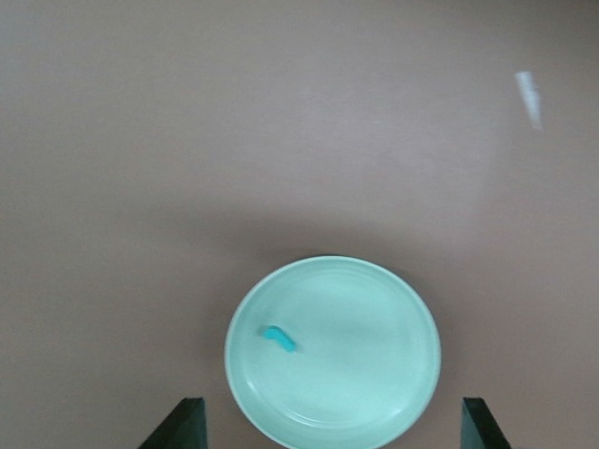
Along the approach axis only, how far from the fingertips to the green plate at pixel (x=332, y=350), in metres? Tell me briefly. Approximately 0.253 meters.
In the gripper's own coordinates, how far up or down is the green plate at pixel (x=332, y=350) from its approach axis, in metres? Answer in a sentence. Move the gripper 0.065 meters down.
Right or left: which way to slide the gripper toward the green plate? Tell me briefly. From what I can see, left.
